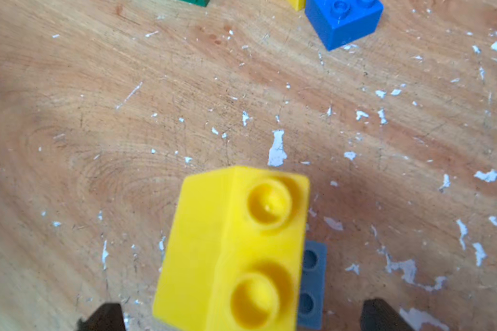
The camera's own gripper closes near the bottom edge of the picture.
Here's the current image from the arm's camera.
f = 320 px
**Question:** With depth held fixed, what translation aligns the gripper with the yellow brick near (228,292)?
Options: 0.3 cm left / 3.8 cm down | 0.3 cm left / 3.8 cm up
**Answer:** 0.3 cm left / 3.8 cm up

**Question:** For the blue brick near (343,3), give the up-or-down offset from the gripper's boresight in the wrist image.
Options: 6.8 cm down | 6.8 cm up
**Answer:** 6.8 cm up

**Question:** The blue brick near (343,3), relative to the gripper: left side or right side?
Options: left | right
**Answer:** right

